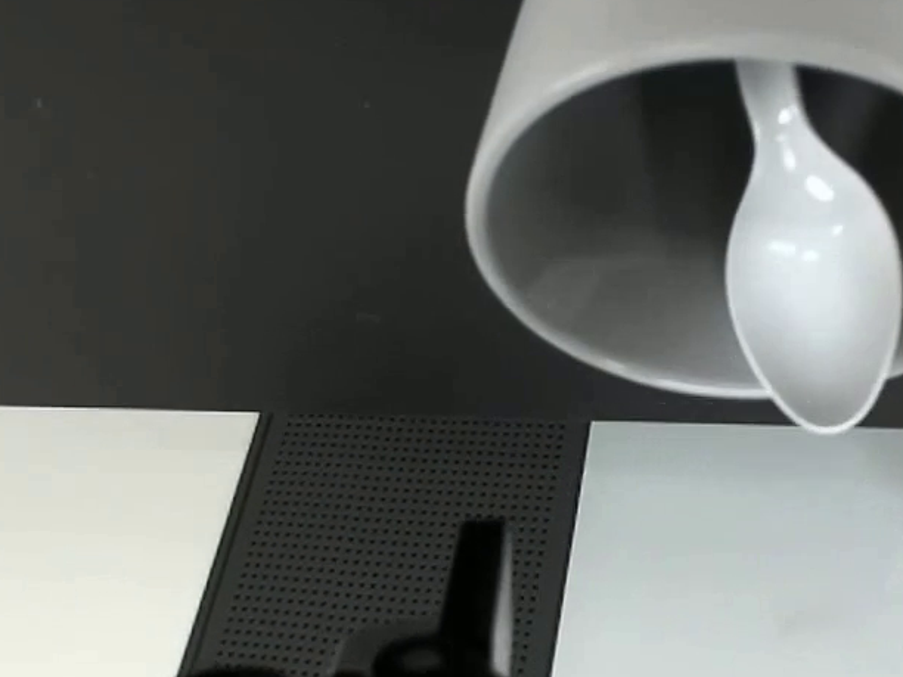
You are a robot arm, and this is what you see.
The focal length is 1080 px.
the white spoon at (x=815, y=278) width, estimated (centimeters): 3.0
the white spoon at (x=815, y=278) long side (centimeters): 4.9
